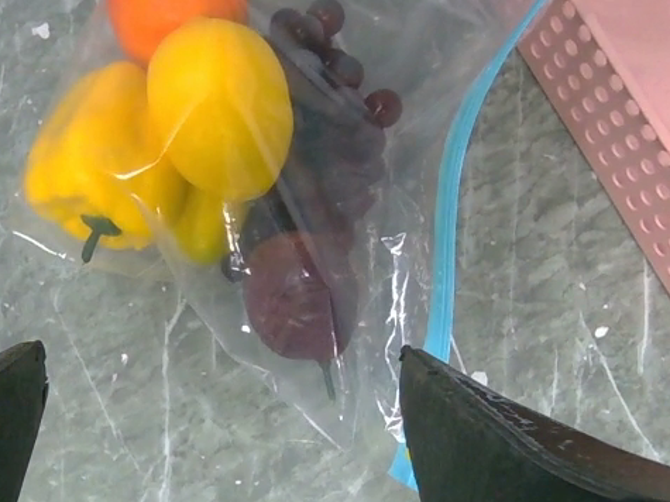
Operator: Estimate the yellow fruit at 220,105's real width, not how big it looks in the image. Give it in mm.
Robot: It's about 65 mm across.
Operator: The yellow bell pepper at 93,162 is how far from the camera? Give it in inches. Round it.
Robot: Approximately 11 in.
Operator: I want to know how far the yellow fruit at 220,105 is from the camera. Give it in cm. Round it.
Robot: Roughly 26 cm from the viewpoint.
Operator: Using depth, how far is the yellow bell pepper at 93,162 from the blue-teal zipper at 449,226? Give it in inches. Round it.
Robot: I get 6 in.
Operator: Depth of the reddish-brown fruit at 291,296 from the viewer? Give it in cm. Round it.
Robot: Depth: 29 cm.
